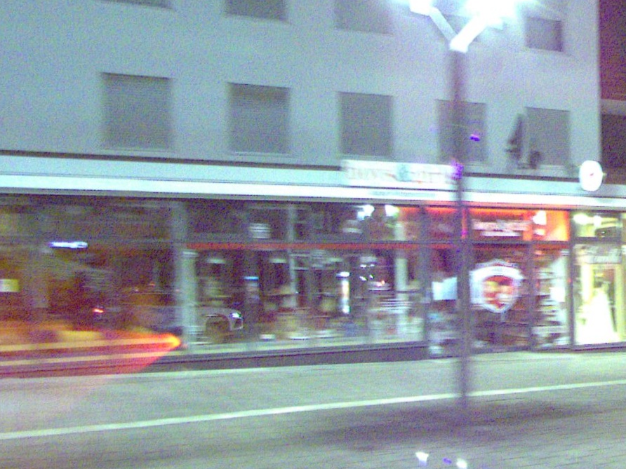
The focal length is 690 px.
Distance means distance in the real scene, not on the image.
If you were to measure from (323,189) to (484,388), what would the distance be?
15.7 feet

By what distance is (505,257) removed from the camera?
16.9 m

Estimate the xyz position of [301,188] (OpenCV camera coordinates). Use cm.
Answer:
(-16, -77, 1249)

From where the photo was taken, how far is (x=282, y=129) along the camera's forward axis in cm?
1663

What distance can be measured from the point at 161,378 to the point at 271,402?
2.80 metres

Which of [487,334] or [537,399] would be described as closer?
[537,399]

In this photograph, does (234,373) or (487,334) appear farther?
(487,334)

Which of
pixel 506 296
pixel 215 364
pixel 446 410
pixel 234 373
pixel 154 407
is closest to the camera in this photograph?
pixel 446 410

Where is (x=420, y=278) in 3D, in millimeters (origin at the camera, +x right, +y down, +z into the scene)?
(2130, 826, 13566)

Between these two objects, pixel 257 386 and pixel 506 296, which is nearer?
pixel 257 386

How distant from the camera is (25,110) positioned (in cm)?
1559

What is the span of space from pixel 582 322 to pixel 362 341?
247 inches

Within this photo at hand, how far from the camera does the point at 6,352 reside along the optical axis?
12.1 m

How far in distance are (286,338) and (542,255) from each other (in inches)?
246

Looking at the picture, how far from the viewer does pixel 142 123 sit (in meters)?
16.1

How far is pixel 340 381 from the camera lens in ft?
33.8

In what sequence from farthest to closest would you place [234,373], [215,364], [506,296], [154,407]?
[506,296] → [215,364] → [234,373] → [154,407]

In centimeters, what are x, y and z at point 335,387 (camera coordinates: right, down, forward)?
(33, 206, 972)

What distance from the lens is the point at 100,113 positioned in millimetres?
15899

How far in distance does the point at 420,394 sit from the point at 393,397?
42cm

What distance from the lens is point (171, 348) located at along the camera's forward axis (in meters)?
12.5

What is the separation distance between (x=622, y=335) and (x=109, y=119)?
12.1 metres

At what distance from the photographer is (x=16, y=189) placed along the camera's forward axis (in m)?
12.1
